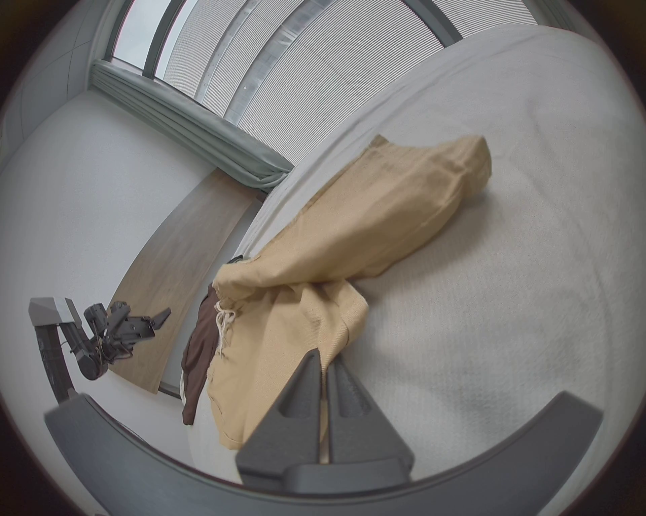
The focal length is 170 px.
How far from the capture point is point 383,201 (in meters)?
0.087

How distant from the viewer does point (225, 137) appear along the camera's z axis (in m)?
0.940

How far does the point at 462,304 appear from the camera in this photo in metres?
0.068

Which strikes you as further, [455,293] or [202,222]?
[202,222]

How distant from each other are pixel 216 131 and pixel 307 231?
1.246m

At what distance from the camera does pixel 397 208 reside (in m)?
0.082

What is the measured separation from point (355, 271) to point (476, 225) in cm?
7.8

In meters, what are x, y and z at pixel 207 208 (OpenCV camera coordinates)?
(-0.749, -0.325, 0.988)

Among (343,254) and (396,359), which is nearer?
(396,359)

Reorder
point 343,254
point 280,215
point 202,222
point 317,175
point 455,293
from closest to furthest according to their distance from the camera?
point 455,293 < point 343,254 < point 317,175 < point 280,215 < point 202,222

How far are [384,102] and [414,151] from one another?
0.427 meters

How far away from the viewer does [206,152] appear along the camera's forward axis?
3.285 ft

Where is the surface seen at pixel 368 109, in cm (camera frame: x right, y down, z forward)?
(16.3, -52.8, 49.1)

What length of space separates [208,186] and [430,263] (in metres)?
1.368

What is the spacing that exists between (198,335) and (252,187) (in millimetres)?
1089

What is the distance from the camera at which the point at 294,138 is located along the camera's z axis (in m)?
1.035

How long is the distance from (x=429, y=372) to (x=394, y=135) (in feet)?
0.926

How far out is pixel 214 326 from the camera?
360mm

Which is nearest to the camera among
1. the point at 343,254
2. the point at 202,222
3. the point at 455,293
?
the point at 455,293

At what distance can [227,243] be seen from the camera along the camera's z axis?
1010 mm

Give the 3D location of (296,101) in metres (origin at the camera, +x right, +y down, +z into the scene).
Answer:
(-0.159, -0.953, 0.836)

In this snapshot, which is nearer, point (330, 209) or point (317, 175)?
point (330, 209)

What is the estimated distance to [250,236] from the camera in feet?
2.573
